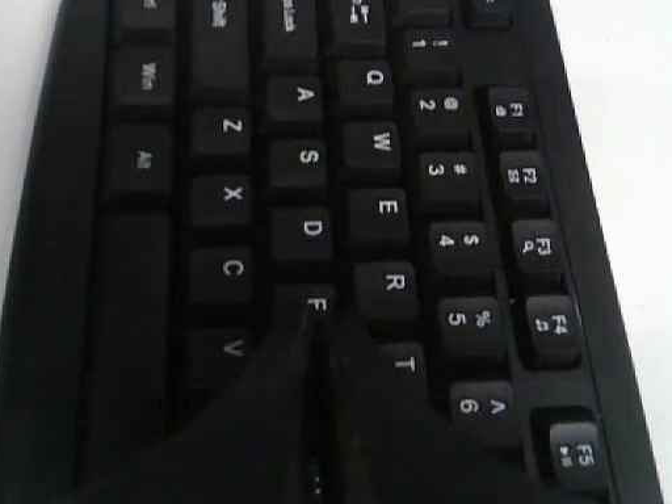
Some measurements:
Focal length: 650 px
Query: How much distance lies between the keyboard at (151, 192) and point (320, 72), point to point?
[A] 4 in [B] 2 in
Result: B
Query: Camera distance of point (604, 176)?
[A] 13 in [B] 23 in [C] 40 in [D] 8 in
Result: D
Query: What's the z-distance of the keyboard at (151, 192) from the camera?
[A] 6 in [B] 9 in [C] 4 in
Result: A
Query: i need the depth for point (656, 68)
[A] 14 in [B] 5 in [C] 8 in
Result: C
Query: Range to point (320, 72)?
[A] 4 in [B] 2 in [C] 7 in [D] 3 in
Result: C
